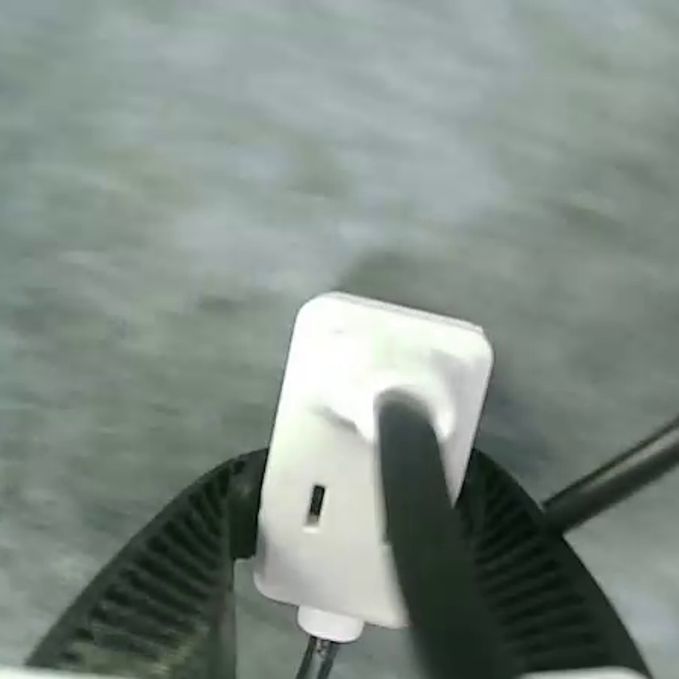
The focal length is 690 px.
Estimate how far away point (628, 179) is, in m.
0.13
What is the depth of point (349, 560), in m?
0.11
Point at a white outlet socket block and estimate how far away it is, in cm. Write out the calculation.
Position in the image: (344, 440)
Edge pixels: (325, 636), (402, 307)
Size in pixels = √((402 − 325)² + (636 − 307)²) = 338 px
Actual size ≈ 5.9 cm
Depth = focal length × actual size ÷ size in pixels = 690 × 5.9 ÷ 338 = 12.0 cm
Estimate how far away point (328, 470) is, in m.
0.11
